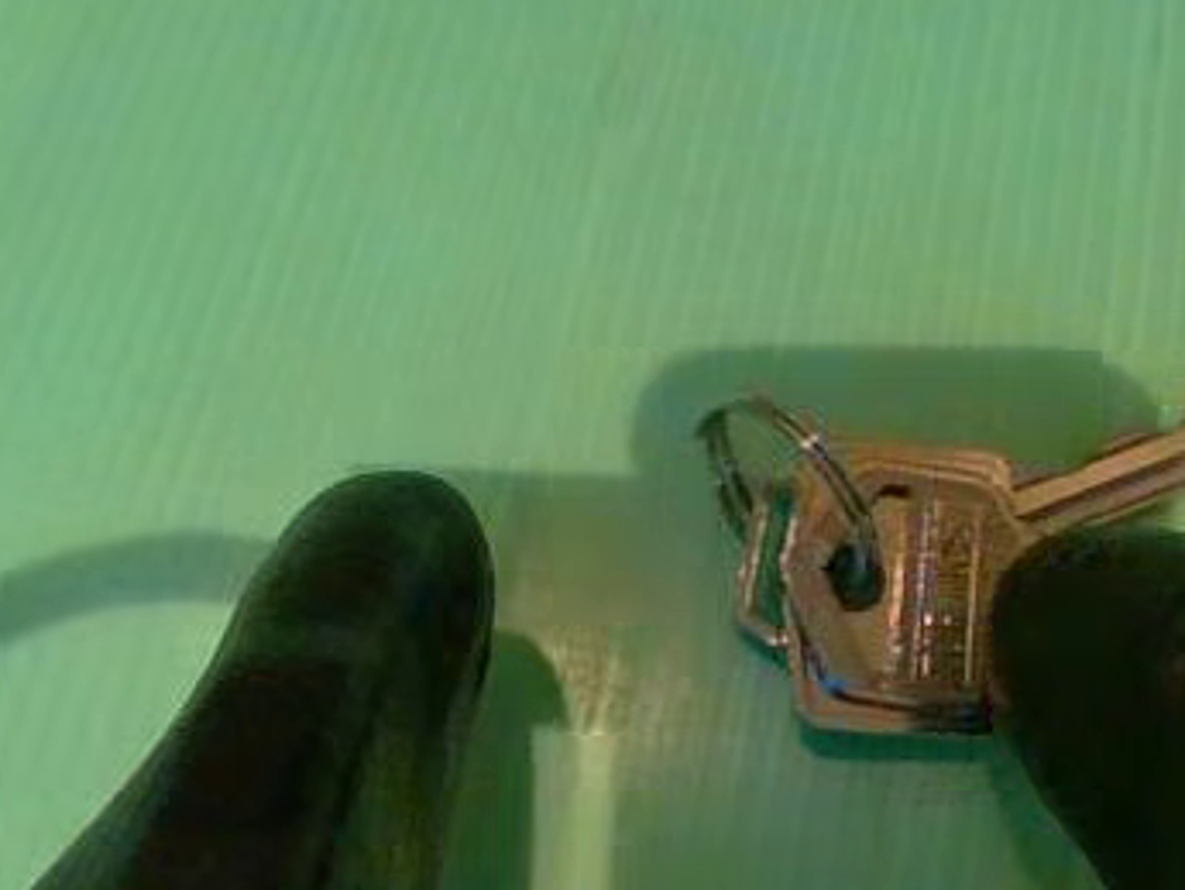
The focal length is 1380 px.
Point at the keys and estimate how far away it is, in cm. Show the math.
Position in the image: (922, 568)
Edges: (985, 727), (987, 452)
Size in pixels = √((987 - 985)² + (727 - 452)²) = 275 px
Physical size ≈ 2.2 cm
Depth = focal length · physical size / size in pixels = 1380 · 2.2 / 275 = 11.0 cm
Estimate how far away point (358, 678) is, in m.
0.072
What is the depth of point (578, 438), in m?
0.120
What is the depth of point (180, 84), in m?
0.136
